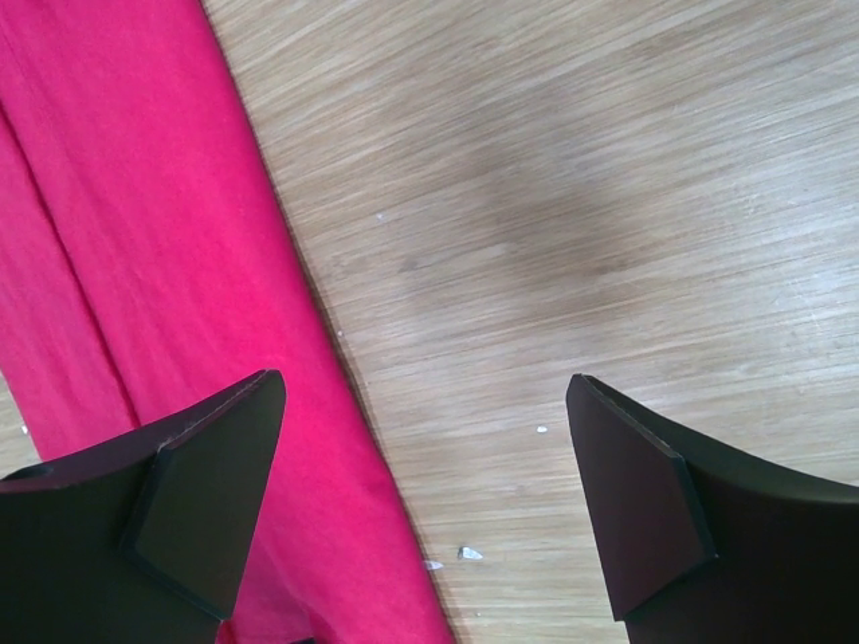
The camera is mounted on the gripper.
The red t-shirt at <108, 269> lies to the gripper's left.
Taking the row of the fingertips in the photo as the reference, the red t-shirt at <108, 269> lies above it.
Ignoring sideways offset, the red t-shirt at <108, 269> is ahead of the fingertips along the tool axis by 123 millimeters.
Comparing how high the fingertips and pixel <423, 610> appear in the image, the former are higher.
